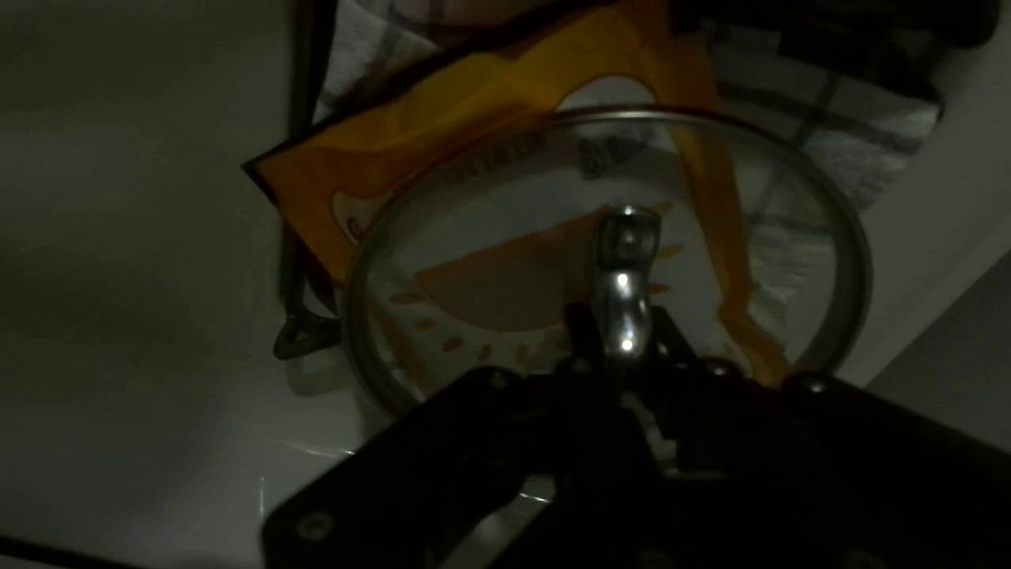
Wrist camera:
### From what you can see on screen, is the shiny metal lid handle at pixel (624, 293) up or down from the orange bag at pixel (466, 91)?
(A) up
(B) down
(B)

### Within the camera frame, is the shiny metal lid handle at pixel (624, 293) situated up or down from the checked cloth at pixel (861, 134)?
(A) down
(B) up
(A)

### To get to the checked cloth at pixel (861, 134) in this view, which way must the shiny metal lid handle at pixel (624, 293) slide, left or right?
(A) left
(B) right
(B)

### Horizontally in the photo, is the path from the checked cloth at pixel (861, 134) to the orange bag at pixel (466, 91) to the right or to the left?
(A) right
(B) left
(B)

